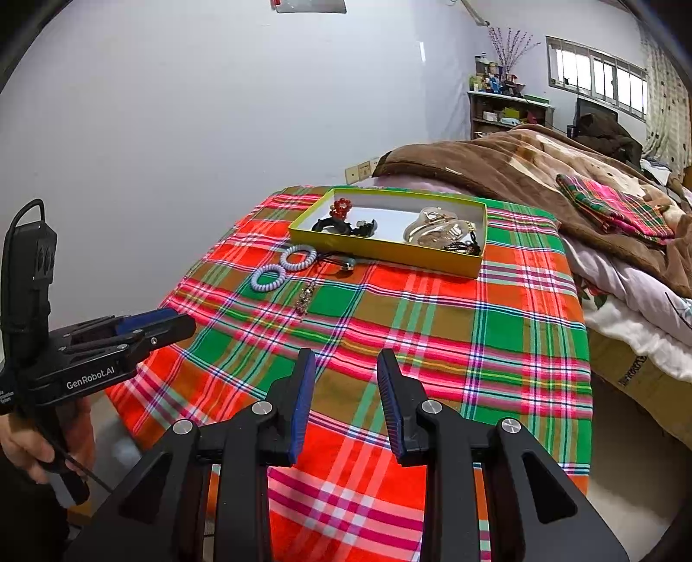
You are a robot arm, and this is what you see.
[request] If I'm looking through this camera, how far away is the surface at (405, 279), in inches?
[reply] 12.3 inches
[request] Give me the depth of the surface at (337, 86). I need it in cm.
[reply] 98.1 centimetres
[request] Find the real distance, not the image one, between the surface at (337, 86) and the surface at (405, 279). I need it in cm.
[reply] 116.1 centimetres
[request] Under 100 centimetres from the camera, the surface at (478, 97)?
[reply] Nope
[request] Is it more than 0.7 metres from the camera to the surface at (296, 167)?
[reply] Yep
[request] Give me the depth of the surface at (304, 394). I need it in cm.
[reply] 9.2 centimetres
